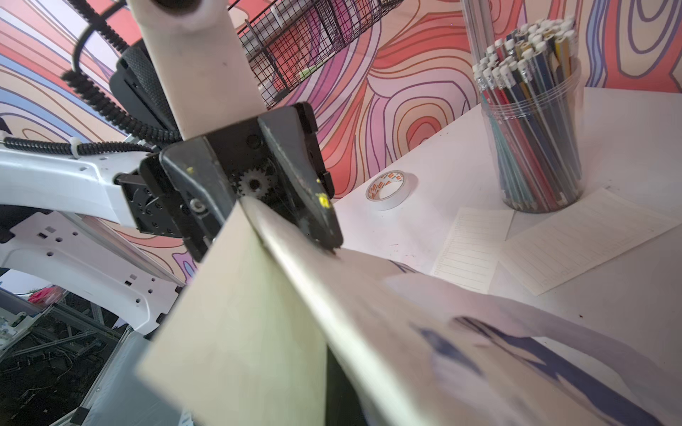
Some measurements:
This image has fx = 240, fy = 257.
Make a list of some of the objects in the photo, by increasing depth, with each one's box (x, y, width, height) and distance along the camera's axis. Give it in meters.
- pencil: [564, 29, 14, 44]; 0.204 m
- pencil: [554, 36, 18, 43]; 0.209 m
- pencil: [532, 51, 49, 129]; 0.239 m
- pencil: [493, 65, 64, 144]; 0.260 m
- clear plastic jar: [482, 60, 102, 153]; 0.260 m
- lined paper sheet: [500, 189, 182, 106]; 0.262 m
- pencil: [500, 65, 65, 140]; 0.264 m
- pencil: [483, 68, 65, 142]; 0.265 m
- pencil: [517, 59, 61, 143]; 0.280 m
- pencil: [475, 69, 62, 141]; 0.314 m
- lined paper sheet: [432, 208, 82, 86]; 0.321 m
- black wire basket: [238, 0, 164, 109]; 0.491 m
- white tape roll: [366, 170, 44, 41]; 0.505 m

